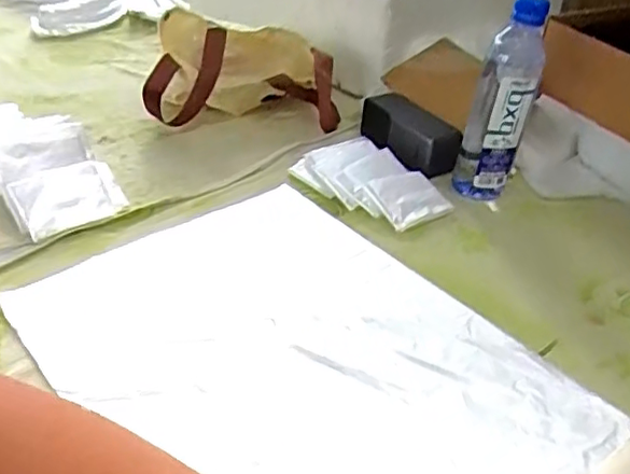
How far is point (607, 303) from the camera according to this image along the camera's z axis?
0.585m

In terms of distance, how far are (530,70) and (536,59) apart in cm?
1.2

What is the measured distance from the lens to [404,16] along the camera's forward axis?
85.0 centimetres

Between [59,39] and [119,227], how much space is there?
52.7 cm

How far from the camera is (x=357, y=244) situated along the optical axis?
0.638 m

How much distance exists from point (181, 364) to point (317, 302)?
12.7 centimetres

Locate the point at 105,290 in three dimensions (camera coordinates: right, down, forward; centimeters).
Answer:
(-17.7, 4.5, 54.5)

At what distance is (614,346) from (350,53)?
1.837ft

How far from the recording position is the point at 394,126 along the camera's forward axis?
2.577 ft

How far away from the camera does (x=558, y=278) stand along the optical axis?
0.612m

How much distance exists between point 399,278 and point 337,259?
5.9cm

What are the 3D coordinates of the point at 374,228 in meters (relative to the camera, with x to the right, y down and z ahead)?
(0.061, -0.008, 0.667)

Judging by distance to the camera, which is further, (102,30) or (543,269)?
(102,30)

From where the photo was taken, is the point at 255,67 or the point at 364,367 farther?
the point at 255,67

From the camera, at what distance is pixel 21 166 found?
0.622m

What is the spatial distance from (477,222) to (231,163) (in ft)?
0.940

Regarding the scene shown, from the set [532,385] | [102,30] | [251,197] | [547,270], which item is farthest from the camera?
[102,30]

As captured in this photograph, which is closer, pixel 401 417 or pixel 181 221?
pixel 401 417

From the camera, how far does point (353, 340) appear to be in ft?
1.701

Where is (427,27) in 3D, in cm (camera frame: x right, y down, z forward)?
(15.2, -28.4, 87.6)

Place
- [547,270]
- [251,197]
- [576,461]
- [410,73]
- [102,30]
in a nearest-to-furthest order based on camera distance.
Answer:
[576,461], [547,270], [251,197], [410,73], [102,30]

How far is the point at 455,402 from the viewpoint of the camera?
475 millimetres

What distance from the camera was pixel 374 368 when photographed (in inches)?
19.49
